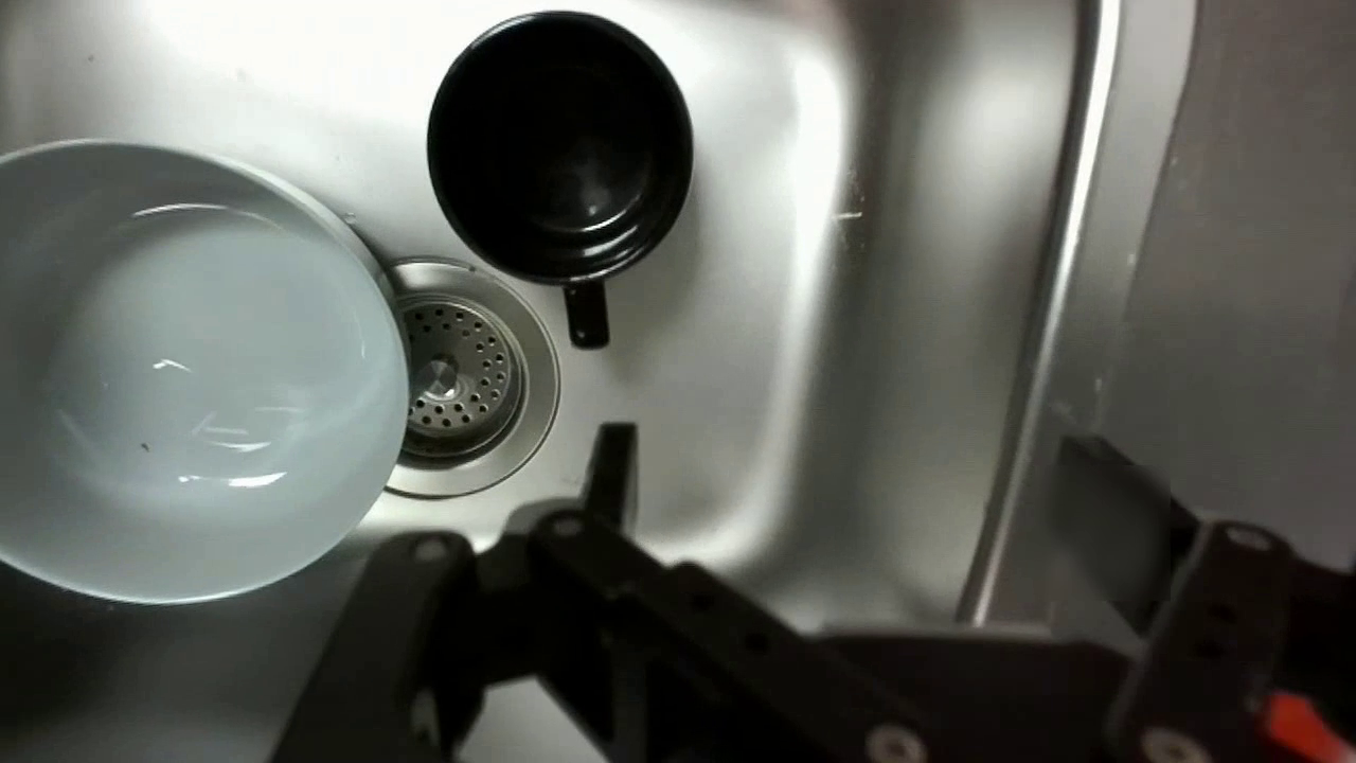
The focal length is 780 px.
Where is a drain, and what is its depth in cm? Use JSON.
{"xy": [456, 370], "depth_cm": 37.4}
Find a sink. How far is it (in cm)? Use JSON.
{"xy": [1071, 212], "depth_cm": 25.5}
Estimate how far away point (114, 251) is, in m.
0.338
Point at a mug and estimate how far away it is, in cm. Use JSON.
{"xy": [560, 149], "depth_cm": 28.5}
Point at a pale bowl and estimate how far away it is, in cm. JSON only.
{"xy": [202, 370], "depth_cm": 35.5}
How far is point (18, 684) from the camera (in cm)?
31.1
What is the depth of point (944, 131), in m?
0.347
